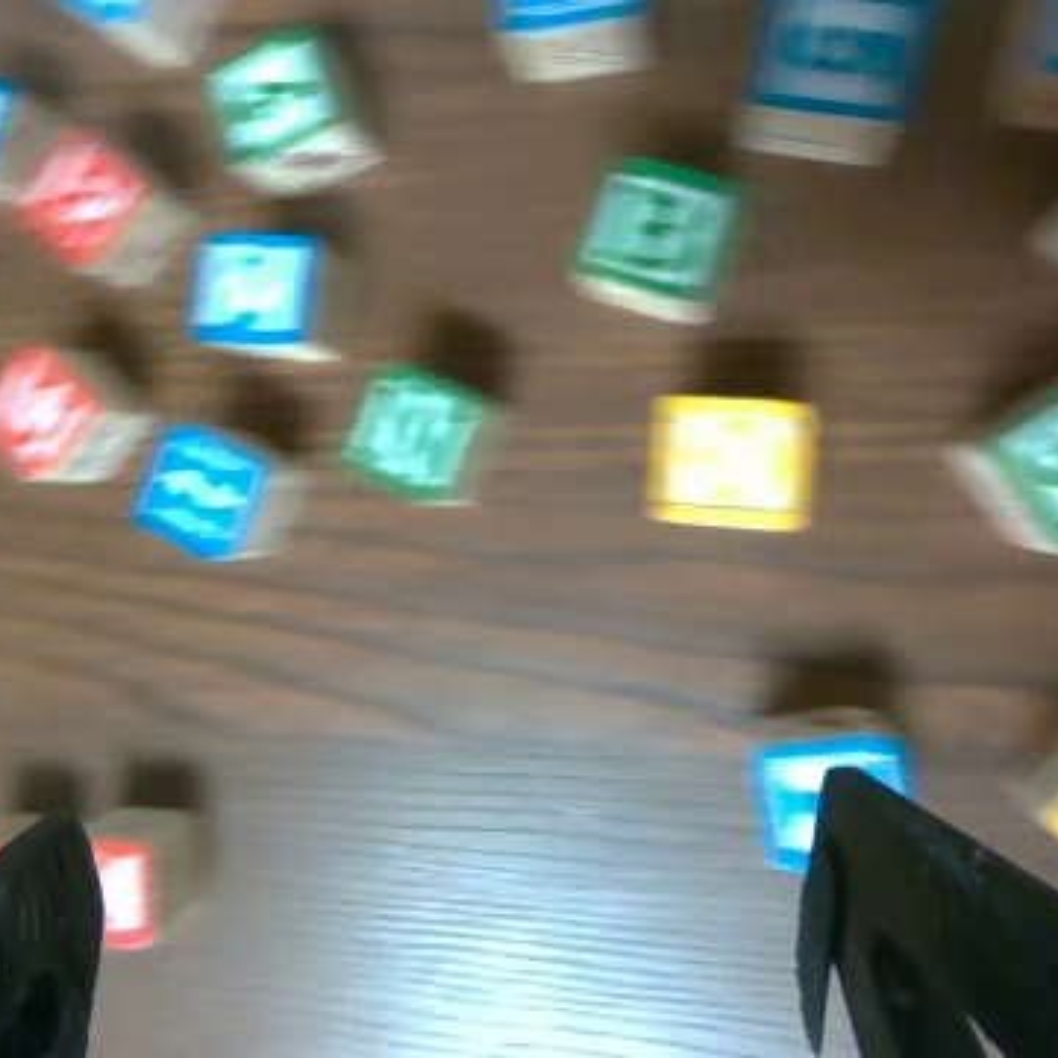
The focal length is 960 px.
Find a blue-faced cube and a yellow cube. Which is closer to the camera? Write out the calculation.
Blue-faced cube: pixel (216, 501), depth ≈ 26.3 cm
Yellow cube: pixel (733, 442), depth ≈ 22.5 cm
Compare the depths: 22.5 < 26.3
Closer to the camera: yellow cube
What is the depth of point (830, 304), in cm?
24.6
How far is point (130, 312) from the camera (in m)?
0.303
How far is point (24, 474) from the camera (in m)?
0.315
